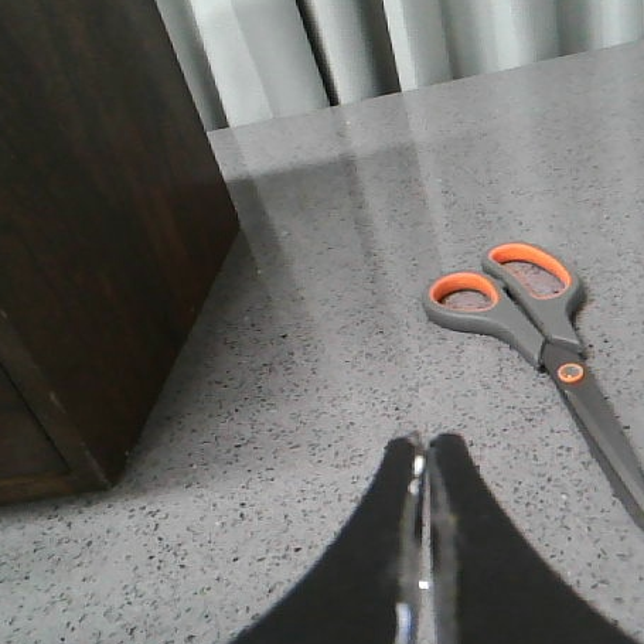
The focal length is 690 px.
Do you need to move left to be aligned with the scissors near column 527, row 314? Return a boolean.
False
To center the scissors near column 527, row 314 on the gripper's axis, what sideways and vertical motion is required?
Right by 5.4 centimeters, down by 5.8 centimeters
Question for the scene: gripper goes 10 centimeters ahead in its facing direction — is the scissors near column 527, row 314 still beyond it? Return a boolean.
True
